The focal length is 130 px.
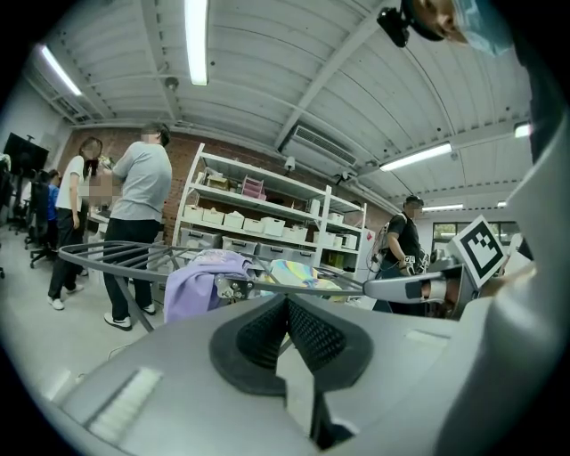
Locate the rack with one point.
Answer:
(108, 259)

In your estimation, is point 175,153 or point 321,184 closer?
point 175,153

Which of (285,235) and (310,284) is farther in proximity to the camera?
(285,235)

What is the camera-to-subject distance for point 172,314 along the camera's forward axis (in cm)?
21.3

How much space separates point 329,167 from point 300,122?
1.045 meters

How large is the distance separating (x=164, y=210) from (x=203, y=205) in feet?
2.253

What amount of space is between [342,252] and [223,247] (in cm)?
221.8

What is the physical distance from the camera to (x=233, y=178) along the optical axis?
2.117 meters

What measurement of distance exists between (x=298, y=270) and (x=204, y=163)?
191.4 cm

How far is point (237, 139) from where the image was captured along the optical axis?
202.7 centimetres

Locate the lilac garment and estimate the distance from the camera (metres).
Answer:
(200, 275), 0.276 metres

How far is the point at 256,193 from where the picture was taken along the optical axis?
1692mm

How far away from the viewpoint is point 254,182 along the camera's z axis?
1696 millimetres

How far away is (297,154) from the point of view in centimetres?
228.6

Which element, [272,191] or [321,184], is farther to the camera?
[321,184]

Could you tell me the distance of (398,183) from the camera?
2.698 metres

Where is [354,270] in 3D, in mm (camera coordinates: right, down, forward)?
(1382, 824, 2391)

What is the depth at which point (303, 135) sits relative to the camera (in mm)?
1820

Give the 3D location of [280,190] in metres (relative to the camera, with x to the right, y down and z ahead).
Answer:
(-0.071, -0.677, 2.332)
